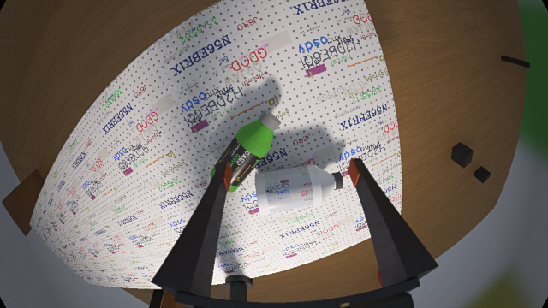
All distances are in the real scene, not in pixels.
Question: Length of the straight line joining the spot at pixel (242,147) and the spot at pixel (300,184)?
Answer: 10.1 centimeters

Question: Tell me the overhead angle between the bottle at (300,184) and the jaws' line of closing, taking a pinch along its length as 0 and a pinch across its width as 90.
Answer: 6°

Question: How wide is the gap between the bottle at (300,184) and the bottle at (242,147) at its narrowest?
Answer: 0.9 centimeters

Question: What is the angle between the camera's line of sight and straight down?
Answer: 27°

